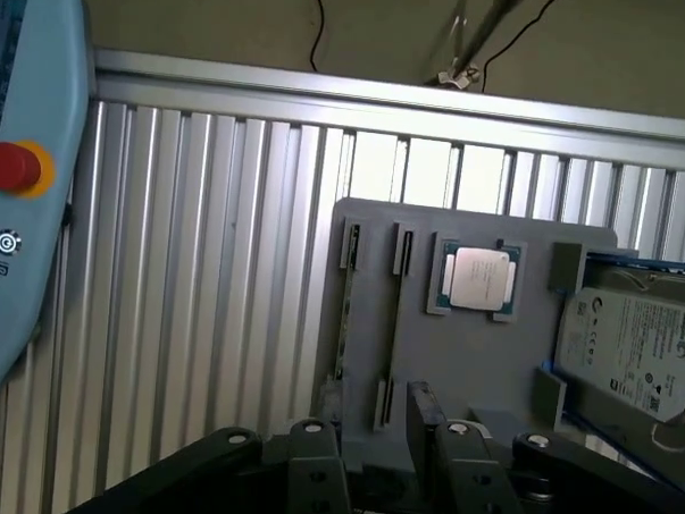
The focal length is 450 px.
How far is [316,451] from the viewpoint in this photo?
95mm

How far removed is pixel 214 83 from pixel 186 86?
0.021 metres

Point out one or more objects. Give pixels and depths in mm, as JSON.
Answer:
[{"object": "hard drive", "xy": [628, 340], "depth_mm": 249}, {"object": "grey holder", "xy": [474, 362], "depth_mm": 327}, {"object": "ram", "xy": [341, 328], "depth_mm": 308}, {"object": "processor", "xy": [476, 278], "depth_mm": 311}, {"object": "slatted worktop", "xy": [202, 271], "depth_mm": 331}]

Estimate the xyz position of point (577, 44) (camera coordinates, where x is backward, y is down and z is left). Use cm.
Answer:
(-119.6, -56.6, -62.6)

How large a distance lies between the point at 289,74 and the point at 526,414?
305 mm

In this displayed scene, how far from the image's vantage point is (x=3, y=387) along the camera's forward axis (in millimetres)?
333

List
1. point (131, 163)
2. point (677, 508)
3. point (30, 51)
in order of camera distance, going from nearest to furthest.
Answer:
point (677, 508) → point (30, 51) → point (131, 163)

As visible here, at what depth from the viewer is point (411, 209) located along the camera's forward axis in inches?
12.70

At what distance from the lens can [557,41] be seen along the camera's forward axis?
1.194 meters

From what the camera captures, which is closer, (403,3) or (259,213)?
(259,213)

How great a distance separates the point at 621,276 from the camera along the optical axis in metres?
0.262

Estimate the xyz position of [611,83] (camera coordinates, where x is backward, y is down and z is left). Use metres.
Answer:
(-1.195, -0.463, -0.717)

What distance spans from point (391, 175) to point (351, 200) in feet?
0.116

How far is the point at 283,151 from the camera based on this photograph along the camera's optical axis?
0.329 metres

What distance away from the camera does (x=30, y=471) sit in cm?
33.3

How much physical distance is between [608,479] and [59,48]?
0.349 m

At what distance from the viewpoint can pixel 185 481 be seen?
0.084 m

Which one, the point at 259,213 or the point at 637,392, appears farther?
the point at 259,213
